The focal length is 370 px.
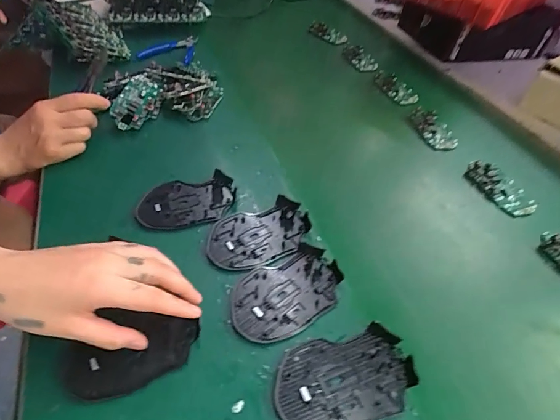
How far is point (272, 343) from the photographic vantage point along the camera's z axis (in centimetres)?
32.5

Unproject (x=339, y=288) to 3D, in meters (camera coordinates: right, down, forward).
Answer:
(0.057, 0.078, 0.369)

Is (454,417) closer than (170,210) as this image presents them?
Yes

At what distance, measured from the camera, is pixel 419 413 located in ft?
0.98

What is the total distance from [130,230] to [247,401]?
214 mm

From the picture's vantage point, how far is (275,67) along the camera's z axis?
2.833ft

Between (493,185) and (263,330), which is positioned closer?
(263,330)

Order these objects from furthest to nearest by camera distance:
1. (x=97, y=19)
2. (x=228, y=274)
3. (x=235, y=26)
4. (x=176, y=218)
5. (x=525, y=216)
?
(x=235, y=26)
(x=97, y=19)
(x=525, y=216)
(x=176, y=218)
(x=228, y=274)

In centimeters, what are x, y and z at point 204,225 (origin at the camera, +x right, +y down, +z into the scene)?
(-8.7, 1.7, 40.9)

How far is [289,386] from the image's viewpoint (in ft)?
0.99

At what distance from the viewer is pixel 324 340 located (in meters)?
0.33

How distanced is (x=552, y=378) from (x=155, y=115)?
0.55 m

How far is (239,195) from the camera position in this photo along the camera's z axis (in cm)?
44.4

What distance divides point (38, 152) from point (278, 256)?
0.33 meters

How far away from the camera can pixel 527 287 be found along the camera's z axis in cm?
41.3

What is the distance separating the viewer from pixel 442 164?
0.54m

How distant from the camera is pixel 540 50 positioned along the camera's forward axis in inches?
31.54

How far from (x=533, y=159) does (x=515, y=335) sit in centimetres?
29.9

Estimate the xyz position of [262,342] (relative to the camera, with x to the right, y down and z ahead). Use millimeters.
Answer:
(-17, 118, 325)

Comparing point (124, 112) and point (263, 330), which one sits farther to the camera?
point (124, 112)

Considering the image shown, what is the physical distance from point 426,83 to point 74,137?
0.60 m

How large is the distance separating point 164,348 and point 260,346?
0.274 ft

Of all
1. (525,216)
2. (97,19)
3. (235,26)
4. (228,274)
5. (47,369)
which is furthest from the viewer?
(235,26)
